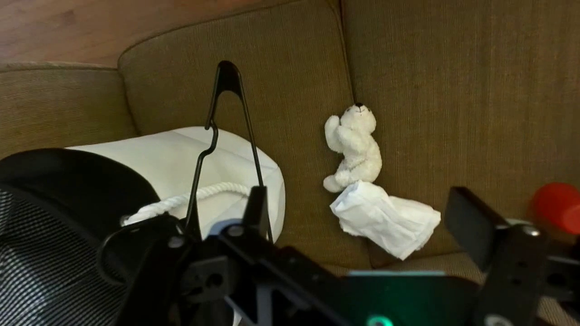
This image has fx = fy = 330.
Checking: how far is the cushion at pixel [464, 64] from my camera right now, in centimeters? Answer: 60.8 cm from the camera.
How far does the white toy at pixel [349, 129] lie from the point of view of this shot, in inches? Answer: Roughly 25.4 in from the viewpoint.
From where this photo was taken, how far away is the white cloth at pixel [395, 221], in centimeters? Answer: It's 65.7 cm away.
